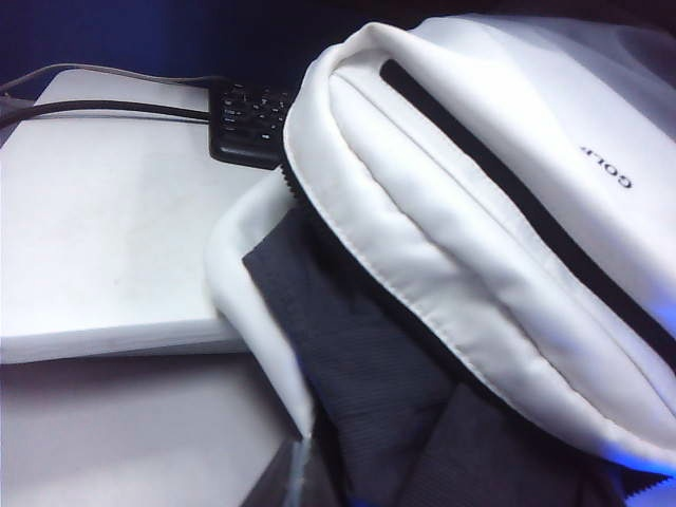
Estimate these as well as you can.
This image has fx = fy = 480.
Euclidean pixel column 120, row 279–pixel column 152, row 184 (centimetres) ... 11.2
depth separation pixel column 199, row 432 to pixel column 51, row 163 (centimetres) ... 8.5
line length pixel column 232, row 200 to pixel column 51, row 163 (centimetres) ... 12.6
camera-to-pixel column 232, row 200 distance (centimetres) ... 36.0
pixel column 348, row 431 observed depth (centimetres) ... 19.3
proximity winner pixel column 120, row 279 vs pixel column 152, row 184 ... pixel column 120, row 279
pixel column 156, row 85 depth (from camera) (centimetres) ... 52.7
